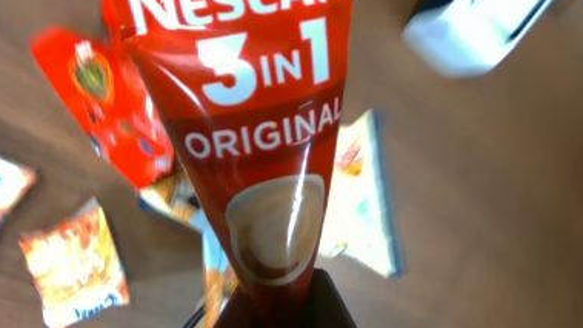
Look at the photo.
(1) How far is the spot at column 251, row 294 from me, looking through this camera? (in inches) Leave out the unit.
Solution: 3.1
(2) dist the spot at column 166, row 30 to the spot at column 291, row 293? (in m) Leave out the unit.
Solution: 0.044
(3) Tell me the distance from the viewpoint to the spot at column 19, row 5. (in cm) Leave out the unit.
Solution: 29.6
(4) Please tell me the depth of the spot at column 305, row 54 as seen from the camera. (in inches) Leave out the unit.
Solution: 2.6
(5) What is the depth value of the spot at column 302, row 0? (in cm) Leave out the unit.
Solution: 6.4
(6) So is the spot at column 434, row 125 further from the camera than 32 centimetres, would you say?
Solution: yep
